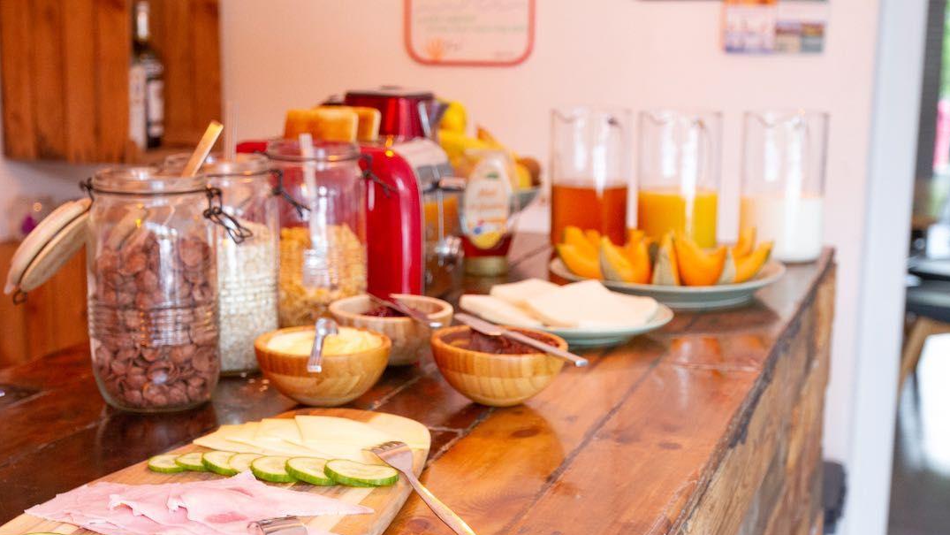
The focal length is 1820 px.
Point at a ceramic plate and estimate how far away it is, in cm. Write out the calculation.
Location: (688, 292)
Endpoints: (548, 269), (775, 281)
Size in pixels = sqrt((775 - 548)^2 + (281 - 269)^2) = 227 px
Physical size: about 25.8 cm
Depth = focal length * physical size / size in pixels = 1820 * 25.8 / 227 = 206.9 cm
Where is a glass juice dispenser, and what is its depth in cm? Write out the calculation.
Location: (785, 180)
Endpoints: (781, 110), (789, 262)
Size in pixels = sqrt((789 - 781)^2 + (262 - 110)^2) = 152 px
Physical size: about 19.4 cm
Depth = focal length * physical size / size in pixels = 1820 * 19.4 / 152 = 232.3 cm
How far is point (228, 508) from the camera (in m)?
1.283
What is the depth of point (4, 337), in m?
3.139
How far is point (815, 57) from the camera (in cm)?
292.7
